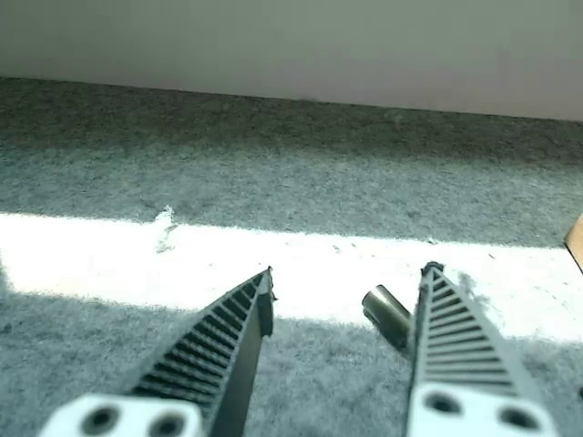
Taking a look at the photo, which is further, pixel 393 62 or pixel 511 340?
pixel 393 62

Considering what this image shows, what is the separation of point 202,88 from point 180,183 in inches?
6.49

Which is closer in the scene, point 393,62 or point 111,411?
point 111,411

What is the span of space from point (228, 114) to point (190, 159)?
0.09 metres

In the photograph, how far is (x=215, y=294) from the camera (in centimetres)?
25.1

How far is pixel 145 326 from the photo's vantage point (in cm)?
23.1

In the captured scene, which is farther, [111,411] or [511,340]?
[511,340]

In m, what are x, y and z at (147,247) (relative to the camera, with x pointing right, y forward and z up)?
(-0.096, 0.275, -0.020)

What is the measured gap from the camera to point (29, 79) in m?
0.43

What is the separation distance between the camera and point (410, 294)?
264mm

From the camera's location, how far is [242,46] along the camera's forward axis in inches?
16.38

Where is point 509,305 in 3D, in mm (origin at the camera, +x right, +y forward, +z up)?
(140, 264, -56)

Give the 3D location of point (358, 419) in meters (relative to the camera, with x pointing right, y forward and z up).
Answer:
(0.033, 0.203, -0.099)

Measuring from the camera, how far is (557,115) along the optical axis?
463 millimetres

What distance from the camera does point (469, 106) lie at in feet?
1.50

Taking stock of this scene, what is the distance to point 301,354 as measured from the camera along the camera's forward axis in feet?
0.74

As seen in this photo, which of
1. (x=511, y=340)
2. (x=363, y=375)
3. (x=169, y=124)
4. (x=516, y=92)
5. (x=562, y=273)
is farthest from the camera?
(x=516, y=92)

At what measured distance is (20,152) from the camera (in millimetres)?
340

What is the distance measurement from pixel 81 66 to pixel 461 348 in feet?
1.53

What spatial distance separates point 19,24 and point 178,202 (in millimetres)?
273

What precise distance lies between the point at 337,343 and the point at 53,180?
0.25m

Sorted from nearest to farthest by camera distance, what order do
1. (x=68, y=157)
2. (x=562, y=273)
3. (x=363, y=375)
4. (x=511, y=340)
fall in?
1. (x=363, y=375)
2. (x=511, y=340)
3. (x=562, y=273)
4. (x=68, y=157)

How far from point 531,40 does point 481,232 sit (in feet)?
0.74
